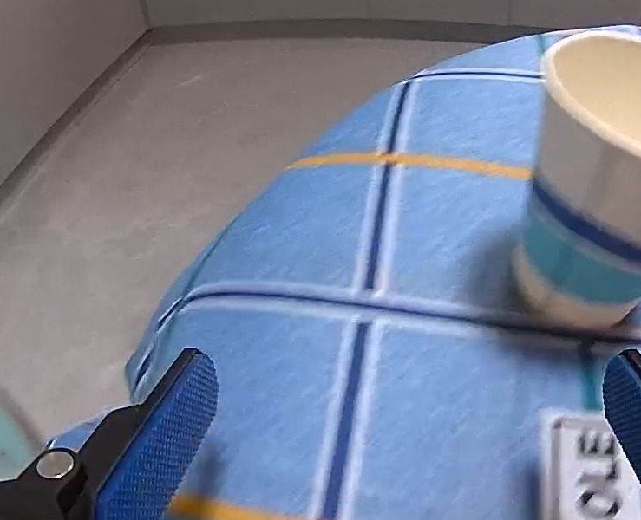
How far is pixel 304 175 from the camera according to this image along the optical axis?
9.45 inches

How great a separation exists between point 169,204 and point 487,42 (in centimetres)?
108.8

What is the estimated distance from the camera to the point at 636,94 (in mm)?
143

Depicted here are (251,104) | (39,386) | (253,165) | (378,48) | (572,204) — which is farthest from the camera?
(378,48)

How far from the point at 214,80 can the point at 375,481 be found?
5.206 feet

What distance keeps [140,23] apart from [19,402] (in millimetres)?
1362

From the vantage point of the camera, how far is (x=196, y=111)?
4.791 ft

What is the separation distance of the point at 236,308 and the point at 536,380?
4.21 inches

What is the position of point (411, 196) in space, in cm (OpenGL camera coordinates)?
(3.8, 2.6, -21.9)

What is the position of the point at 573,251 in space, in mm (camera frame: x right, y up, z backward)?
(75, 2, -147)

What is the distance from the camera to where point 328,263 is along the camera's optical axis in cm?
20.1

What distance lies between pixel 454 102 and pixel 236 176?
3.392 ft

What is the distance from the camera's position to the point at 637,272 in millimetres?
140

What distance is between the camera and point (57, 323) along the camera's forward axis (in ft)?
3.317

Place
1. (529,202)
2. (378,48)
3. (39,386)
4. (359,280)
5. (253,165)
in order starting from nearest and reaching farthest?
1. (529,202)
2. (359,280)
3. (39,386)
4. (253,165)
5. (378,48)

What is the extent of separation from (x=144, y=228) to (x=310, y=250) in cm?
104.3

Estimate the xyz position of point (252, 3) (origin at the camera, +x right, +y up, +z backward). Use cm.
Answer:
(-24.7, 83.1, -161.5)

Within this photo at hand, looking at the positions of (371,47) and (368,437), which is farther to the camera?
(371,47)

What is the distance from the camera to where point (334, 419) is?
0.522 ft

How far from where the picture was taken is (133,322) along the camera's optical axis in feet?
3.277

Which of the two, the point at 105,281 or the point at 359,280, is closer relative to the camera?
the point at 359,280

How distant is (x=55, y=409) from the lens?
87.9 centimetres
